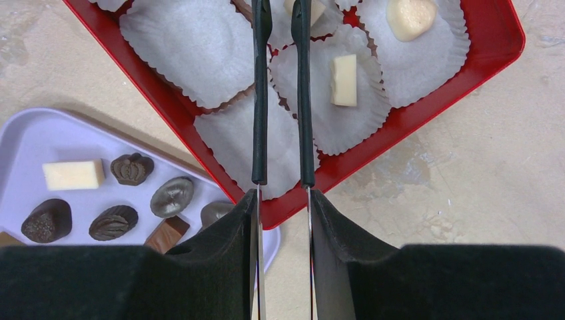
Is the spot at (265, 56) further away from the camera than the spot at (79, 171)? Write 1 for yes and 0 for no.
0
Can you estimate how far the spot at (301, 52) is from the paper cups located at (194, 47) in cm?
roughly 10.3 centimetres
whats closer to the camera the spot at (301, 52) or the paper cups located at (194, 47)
the spot at (301, 52)
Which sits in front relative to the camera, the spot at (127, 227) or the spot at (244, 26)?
the spot at (244, 26)
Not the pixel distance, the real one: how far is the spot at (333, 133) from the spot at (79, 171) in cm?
roughly 18.9 centimetres
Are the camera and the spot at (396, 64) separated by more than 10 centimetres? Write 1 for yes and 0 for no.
1
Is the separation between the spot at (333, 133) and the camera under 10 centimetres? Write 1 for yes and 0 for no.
0
